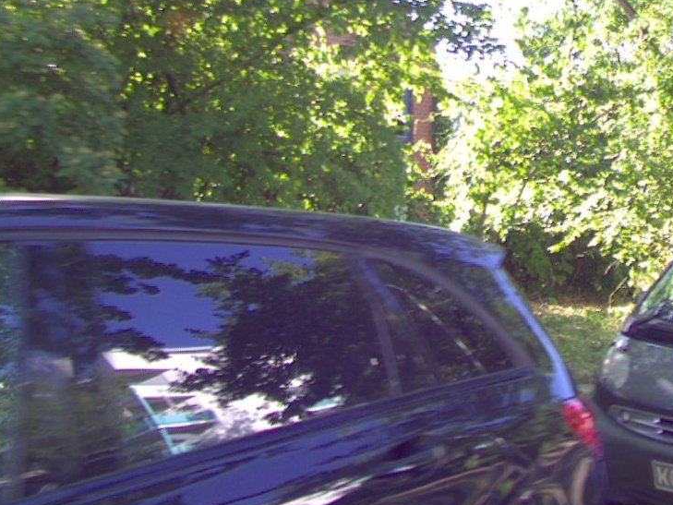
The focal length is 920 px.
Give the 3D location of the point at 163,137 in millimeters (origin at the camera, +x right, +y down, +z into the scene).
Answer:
(-1314, -854, 7105)

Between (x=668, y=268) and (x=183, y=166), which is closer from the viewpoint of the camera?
(x=668, y=268)

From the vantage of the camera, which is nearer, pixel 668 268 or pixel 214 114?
pixel 668 268

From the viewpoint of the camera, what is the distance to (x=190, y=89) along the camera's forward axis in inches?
334

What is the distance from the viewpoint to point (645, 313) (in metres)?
4.61

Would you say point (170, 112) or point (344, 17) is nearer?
point (344, 17)

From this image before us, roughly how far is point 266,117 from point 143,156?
3.19ft

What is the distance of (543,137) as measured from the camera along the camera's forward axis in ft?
31.1

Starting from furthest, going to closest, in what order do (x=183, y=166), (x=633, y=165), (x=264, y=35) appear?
(x=633, y=165) > (x=264, y=35) > (x=183, y=166)

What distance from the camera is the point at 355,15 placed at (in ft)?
21.2

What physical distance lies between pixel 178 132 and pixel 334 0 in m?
1.58

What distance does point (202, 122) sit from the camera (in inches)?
286

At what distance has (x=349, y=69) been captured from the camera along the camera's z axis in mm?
8684

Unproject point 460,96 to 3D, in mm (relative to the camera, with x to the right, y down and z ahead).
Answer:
(1136, -1378, 8273)

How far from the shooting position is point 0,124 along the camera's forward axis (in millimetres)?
4473

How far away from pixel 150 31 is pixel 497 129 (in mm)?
3748

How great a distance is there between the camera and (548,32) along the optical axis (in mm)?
31227

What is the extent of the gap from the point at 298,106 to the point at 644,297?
12.1 feet

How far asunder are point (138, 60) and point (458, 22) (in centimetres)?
248

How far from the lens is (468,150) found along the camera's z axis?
9575 mm

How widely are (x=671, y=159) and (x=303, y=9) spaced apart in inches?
180

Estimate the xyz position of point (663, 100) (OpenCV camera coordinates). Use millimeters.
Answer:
(3793, -1699, 10317)

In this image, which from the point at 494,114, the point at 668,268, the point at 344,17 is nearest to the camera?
the point at 668,268
